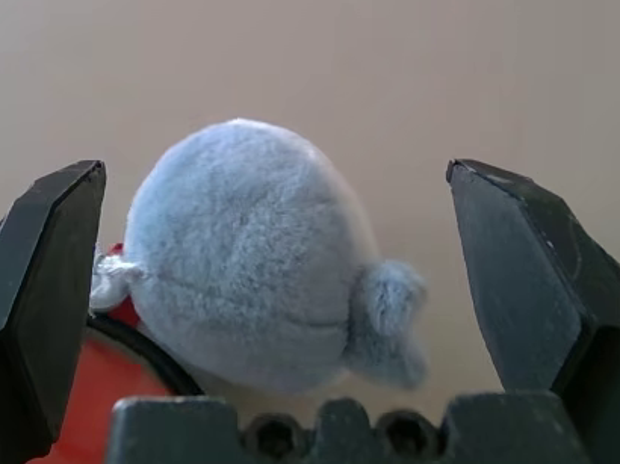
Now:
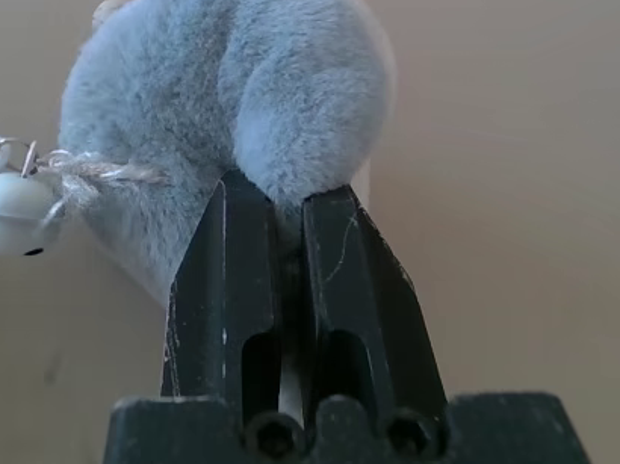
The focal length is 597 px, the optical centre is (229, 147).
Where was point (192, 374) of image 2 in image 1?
on the gripper
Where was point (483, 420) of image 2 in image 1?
on the gripper
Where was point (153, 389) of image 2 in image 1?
out of view
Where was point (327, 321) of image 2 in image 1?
on the gripper
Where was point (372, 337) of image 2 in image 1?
on the gripper
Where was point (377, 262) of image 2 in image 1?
on the gripper
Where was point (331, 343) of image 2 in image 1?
on the gripper
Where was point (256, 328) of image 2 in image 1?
on the gripper
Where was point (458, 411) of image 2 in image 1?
on the gripper
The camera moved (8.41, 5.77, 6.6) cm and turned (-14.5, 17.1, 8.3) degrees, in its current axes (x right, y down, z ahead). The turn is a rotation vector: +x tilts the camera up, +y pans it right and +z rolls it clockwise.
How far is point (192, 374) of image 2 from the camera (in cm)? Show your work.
Match in image 1: it moves with the camera, so can't triangulate
Estimated depth ≈ 8.2 cm
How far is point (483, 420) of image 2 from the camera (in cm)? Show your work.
Match in image 1: it moves with the camera, so can't triangulate
Estimated depth ≈ 6.1 cm
